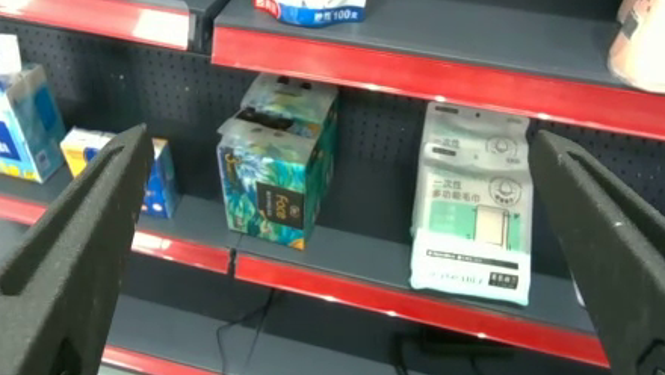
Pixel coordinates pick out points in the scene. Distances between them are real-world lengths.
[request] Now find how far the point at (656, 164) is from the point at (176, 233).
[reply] 0.805 m
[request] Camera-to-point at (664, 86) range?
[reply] 0.470 m
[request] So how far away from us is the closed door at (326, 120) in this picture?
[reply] This image doesn't seem to have a closed door in it.
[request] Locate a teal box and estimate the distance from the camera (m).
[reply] (275, 177), 0.688 m
